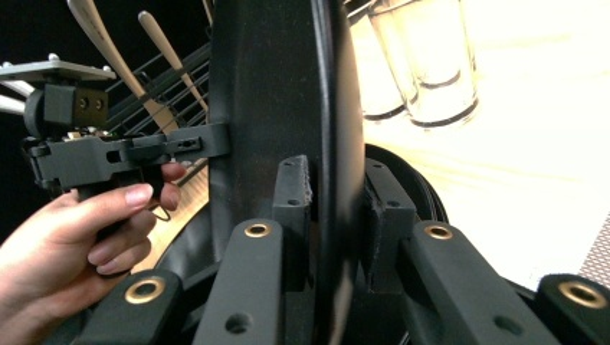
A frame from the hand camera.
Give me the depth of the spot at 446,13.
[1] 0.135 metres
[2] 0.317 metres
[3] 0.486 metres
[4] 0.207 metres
4
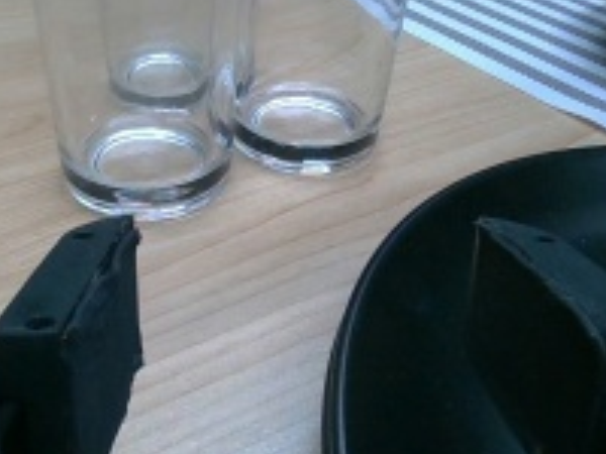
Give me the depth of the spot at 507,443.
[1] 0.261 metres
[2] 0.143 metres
2
